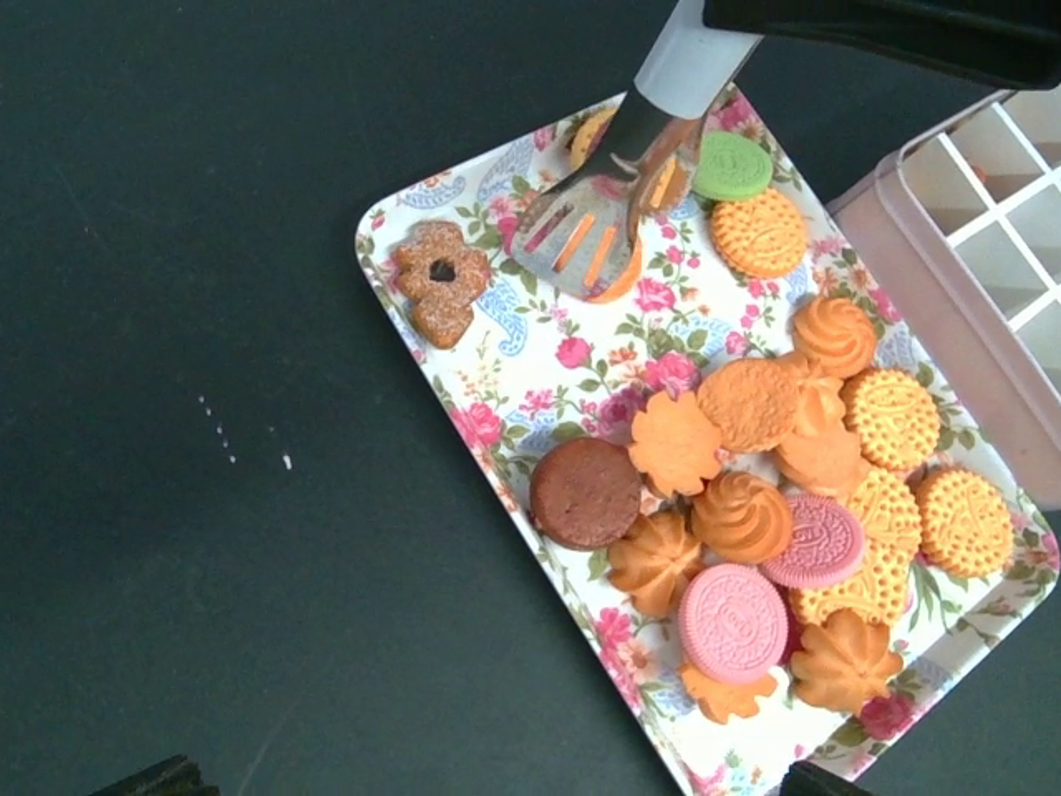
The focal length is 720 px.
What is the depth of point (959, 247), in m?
0.33
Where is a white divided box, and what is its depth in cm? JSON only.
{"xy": [1030, 198], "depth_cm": 33.5}
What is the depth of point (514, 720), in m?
0.27
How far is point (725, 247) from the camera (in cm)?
33.5
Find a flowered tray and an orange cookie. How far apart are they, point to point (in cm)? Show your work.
Flowered tray: at (556, 365), depth ≈ 31.0 cm
Orange cookie: at (892, 415), depth ≈ 32.6 cm
Offset across the image ≈ 15.6 cm
Depth offset = 32.6 - 31.0 = 1.6 cm
Straight-line distance = sqrt(offset across the image^2 + depth offset^2) = sqrt(15.6^2 + 1.6^2) = 15.7 cm
